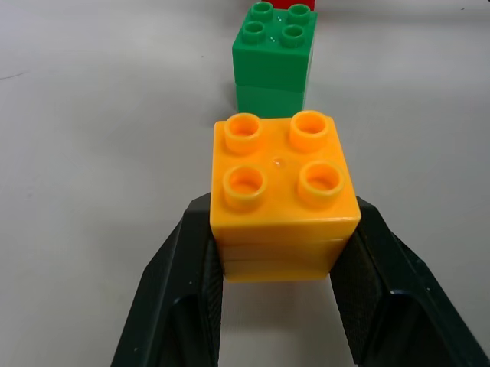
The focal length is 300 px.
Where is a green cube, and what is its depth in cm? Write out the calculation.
Position in the image: (274, 57)
Opposite edges: (235, 40), (311, 49)
Size in the image = √((311 − 235)² + (49 − 40)²) = 77 px
Physical size ≈ 3.1 cm
Depth = focal length × physical size / size in the image = 300 × 3.1 / 77 = 12.1 cm
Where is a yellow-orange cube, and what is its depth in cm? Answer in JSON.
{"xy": [280, 191], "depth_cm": 7.0}
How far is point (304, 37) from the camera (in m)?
0.12
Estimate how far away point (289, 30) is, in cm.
12.1
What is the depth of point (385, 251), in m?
0.06
